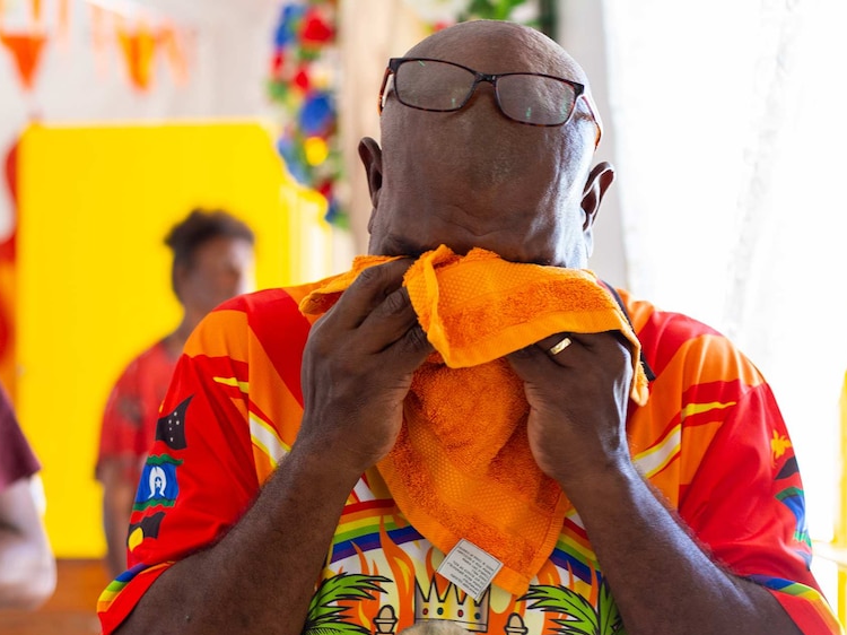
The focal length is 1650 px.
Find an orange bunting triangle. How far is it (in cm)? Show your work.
Position in the image: (138, 55)
Edges: (134, 31), (143, 89)
Size in the image = √((143 − 134)² + (89 − 31)²) = 59 px
Actual size ≈ 14.6 cm
Distance = focal length × actual size / size in the image = 1650 × 14.6 / 59 = 408.3 cm
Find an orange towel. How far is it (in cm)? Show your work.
Position in the image: (483, 399)
Edges: (487, 253), (494, 582)
Size in the image = √((494 − 487)² + (582 − 253)²) = 329 px
Actual size ≈ 26.7 cm
Distance = focal length × actual size / size in the image = 1650 × 26.7 / 329 = 133.9 cm
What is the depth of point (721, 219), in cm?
164.4
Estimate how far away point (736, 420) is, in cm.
137.2
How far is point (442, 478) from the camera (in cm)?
135.9
